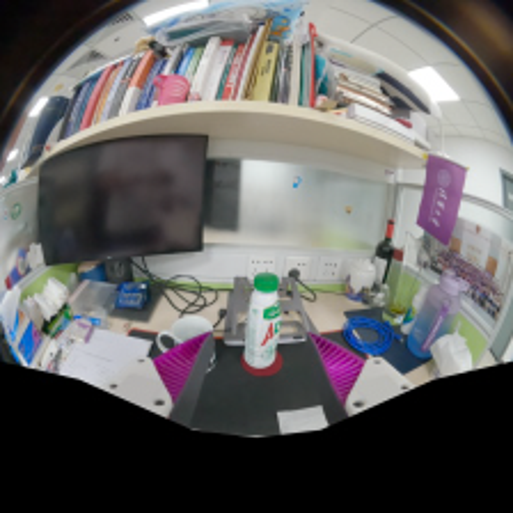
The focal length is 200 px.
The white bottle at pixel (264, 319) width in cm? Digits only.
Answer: 5.4
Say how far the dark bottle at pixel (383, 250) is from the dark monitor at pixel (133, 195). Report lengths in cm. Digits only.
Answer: 76.8
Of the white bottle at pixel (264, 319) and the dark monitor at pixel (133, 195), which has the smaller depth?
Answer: white bottle
